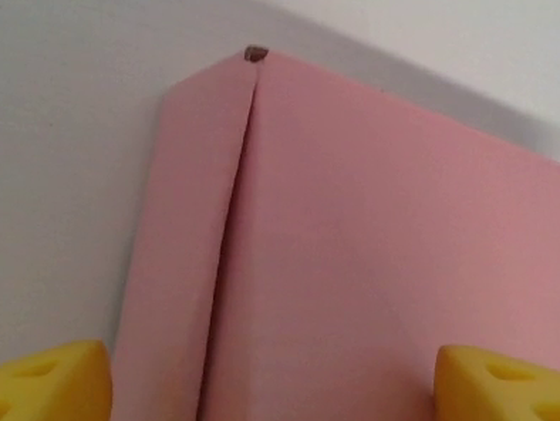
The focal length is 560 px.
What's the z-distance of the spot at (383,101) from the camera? About 10.5 cm
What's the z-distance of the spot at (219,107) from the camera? About 10.0 cm
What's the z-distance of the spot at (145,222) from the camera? About 11.9 cm
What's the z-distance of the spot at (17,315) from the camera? About 11.9 cm
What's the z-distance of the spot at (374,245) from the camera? About 9.9 cm
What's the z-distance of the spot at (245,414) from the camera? About 8.2 cm
